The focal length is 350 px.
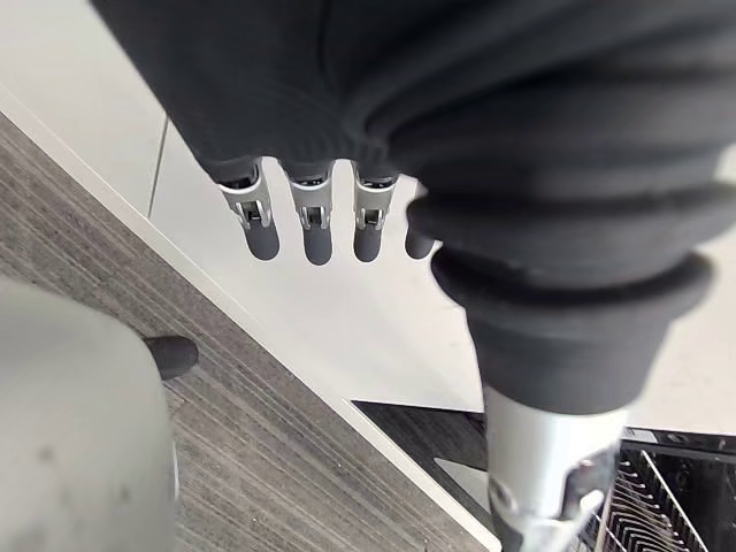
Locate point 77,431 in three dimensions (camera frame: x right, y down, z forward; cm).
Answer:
(-11.7, 5.7, 13.5)

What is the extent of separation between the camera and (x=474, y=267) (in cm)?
7.0

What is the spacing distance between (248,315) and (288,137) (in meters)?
0.58

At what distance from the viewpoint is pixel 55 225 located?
1.691 ft

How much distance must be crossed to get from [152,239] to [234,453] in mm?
388

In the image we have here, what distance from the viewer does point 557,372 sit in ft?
0.23

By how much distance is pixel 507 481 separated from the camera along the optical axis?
0.321ft

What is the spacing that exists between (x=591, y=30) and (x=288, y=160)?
0.247 ft

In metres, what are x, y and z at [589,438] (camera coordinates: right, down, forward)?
(0.046, 0.033, 0.076)

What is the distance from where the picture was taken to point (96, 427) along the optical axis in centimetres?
14.2

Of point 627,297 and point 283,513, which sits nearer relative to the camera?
point 627,297

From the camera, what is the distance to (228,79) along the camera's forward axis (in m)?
0.07

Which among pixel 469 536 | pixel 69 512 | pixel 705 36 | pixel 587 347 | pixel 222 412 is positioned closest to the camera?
pixel 705 36

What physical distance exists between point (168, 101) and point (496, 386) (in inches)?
3.87

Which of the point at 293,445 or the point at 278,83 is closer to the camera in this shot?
the point at 278,83

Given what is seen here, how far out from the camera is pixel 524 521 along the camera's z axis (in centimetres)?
10.1

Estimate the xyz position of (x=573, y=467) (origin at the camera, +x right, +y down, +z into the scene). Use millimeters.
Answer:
(47, 44, 85)

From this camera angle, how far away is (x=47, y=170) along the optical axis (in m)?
0.52

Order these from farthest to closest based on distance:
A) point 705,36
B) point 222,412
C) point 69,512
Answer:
point 222,412 > point 69,512 > point 705,36

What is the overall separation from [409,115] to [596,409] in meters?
0.07

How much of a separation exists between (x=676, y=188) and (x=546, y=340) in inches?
1.30

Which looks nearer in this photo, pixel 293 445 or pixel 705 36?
pixel 705 36

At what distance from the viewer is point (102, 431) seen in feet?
0.47
